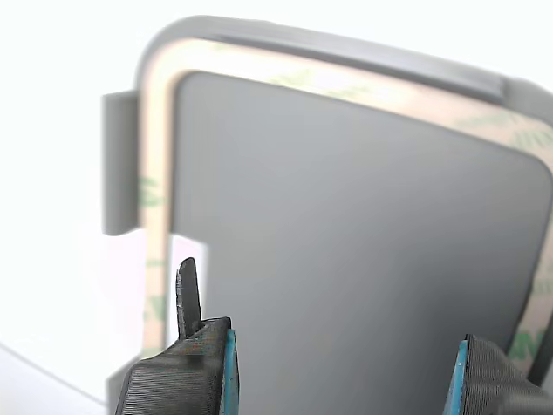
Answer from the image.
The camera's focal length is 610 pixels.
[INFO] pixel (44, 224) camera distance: 0.335 m.
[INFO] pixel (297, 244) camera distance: 0.237 m.
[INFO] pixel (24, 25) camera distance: 0.301 m.
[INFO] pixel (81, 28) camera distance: 0.288 m.
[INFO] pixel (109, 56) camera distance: 0.287 m.
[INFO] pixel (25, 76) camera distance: 0.311 m.
